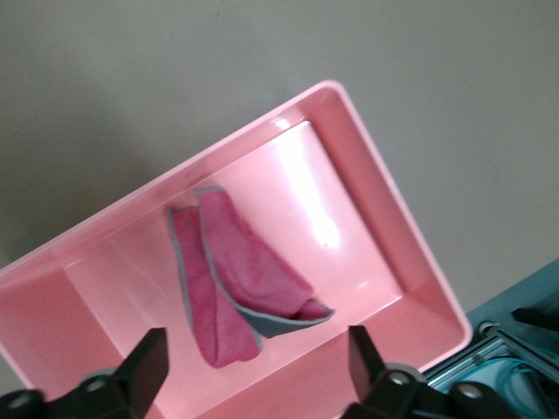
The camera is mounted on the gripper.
Input: Tell me how far it is between the point at 198,138 and the point at 396,275. Report lengths in m.
Output: 0.256 meters
Input: Tell me if the point at 469,192 is farther away than the point at 383,393. Yes or no?
Output: Yes
Input: What is the distance between the camera and the point at 433,124? Report lengths in m.
Output: 0.359 meters
Input: Let me check the distance from the point at 433,124 to the point at 77,265. Report lengths in m.
Output: 0.403 meters
Input: How far off is the point at 396,275 from whoever took this picture? Report lengths in m.
Output: 0.369 meters
Input: How far back from the lens is the point at 77,265? Report lengths in m.
Output: 0.348 meters
Input: From where this photo was taken, how far away is the point at 198,138? Report lengths in m.
Output: 0.343 meters
Input: Find out if the point at 73,354 is farther than 0.1 meters from the camera
Yes or no?
Output: Yes
